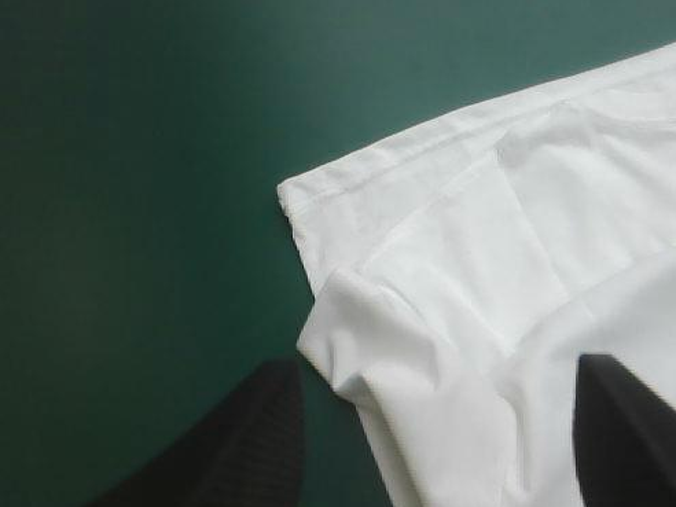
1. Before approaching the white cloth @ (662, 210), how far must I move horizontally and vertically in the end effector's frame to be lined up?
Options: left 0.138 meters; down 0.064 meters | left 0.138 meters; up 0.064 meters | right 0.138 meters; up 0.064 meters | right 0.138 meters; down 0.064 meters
right 0.138 meters; down 0.064 meters
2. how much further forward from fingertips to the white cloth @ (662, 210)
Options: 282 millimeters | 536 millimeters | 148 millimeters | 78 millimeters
282 millimeters
